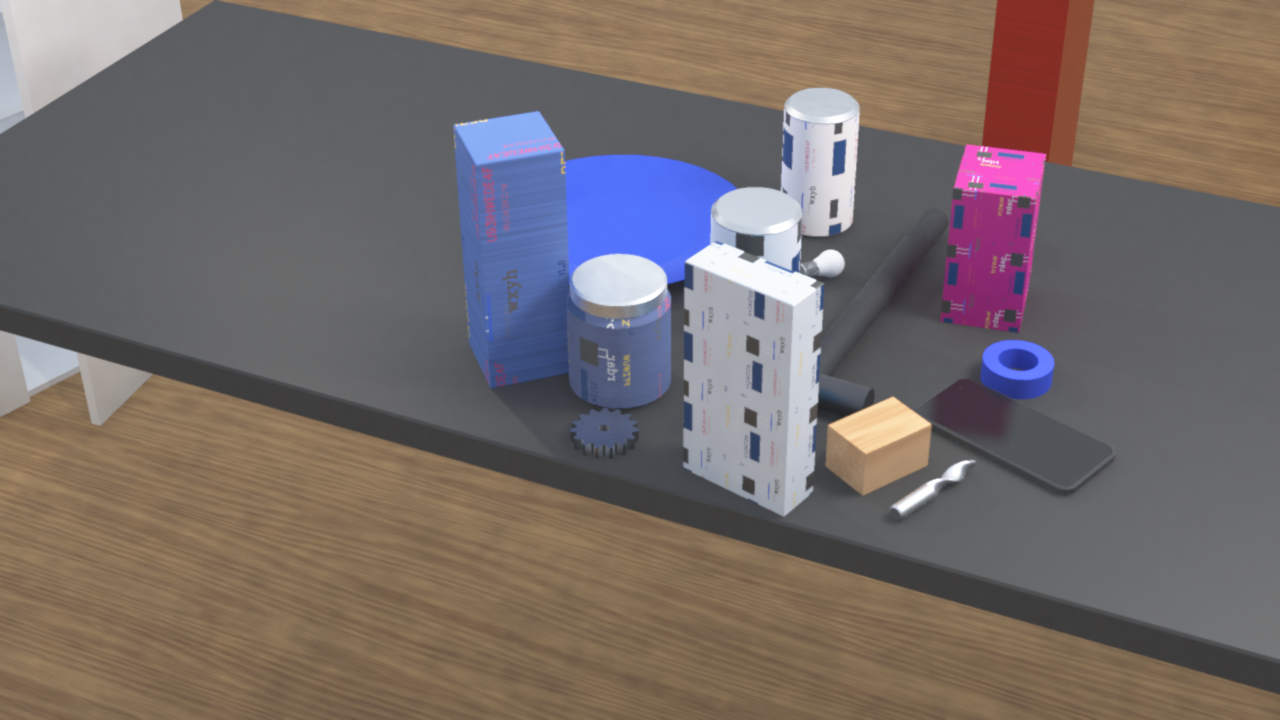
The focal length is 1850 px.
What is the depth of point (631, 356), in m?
1.426
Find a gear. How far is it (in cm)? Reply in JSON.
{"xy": [604, 433], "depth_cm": 141.8}
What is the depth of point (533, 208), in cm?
140.8
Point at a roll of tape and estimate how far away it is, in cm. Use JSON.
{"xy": [1020, 359], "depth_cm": 149.8}
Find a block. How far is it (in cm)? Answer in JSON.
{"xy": [878, 445], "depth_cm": 135.5}
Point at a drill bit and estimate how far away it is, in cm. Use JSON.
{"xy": [929, 491], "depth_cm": 135.4}
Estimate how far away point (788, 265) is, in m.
1.503
